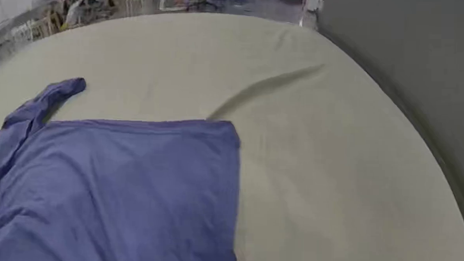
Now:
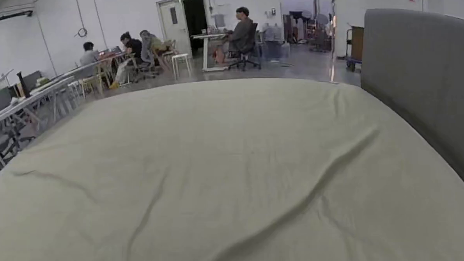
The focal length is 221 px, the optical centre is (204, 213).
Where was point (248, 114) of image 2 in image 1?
[177, 42]
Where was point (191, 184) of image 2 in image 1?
[92, 107]
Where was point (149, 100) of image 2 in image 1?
[83, 35]
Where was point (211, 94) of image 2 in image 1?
[148, 26]
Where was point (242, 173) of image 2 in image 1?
[147, 93]
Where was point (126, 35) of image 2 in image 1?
out of view
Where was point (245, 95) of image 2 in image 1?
[182, 26]
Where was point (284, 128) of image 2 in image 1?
[212, 54]
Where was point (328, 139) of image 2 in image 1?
[258, 66]
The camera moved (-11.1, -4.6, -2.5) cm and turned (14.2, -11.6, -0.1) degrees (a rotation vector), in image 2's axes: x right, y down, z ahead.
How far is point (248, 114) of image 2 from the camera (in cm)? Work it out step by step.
Match in image 1: (177, 42)
Lens distortion: too large to triangulate
Depth ≈ 72.3 cm
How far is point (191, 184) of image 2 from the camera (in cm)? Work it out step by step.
Match in image 1: (92, 107)
Lens distortion: too large to triangulate
Depth ≈ 48.1 cm
